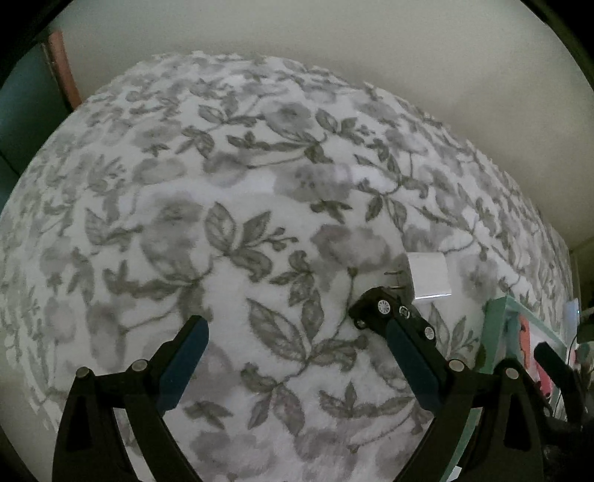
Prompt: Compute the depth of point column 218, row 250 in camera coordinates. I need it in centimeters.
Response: Somewhere near 17.3 cm.

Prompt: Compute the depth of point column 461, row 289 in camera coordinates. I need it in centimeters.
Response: Somewhere near 18.6 cm.

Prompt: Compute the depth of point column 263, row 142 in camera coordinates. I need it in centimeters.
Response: Somewhere near 22.0 cm.

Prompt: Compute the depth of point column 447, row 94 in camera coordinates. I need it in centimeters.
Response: Somewhere near 27.3 cm.

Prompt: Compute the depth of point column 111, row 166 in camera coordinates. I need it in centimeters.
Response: Somewhere near 19.3 cm.

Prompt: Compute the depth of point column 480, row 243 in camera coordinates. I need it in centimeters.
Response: Somewhere near 19.4 cm.

